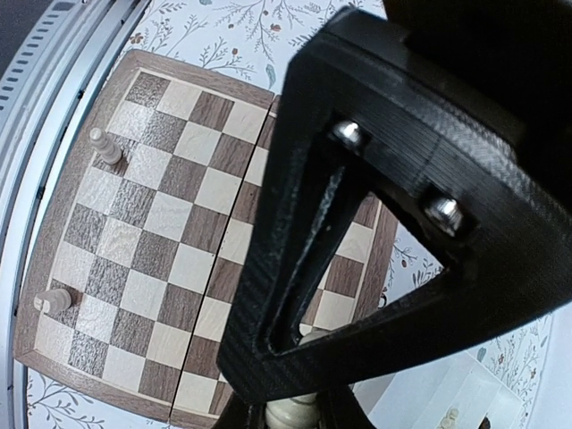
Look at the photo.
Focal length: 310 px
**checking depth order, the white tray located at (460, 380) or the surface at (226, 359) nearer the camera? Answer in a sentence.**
Between the surface at (226, 359) and the white tray located at (460, 380), the nearer to the camera turns out to be the surface at (226, 359).

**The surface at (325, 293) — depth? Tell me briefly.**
The surface at (325, 293) sits 236 mm from the camera.

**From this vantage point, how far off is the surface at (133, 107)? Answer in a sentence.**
The distance from the camera to the surface at (133, 107) is 217 mm.

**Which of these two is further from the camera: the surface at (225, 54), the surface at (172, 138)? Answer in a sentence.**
Measured from the camera, the farther of the surface at (225, 54) and the surface at (172, 138) is the surface at (225, 54).

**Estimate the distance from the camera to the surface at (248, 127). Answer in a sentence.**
The range from the camera to the surface at (248, 127) is 240 mm.

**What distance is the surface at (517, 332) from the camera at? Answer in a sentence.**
The surface at (517, 332) lies at roughly 330 mm from the camera.

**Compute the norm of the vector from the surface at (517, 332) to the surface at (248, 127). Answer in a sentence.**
Measured in 3D, the distance from the surface at (517, 332) to the surface at (248, 127) is 448 mm.

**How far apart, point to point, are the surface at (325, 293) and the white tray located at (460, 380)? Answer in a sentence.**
The distance separating the surface at (325, 293) and the white tray located at (460, 380) is roughly 201 mm.

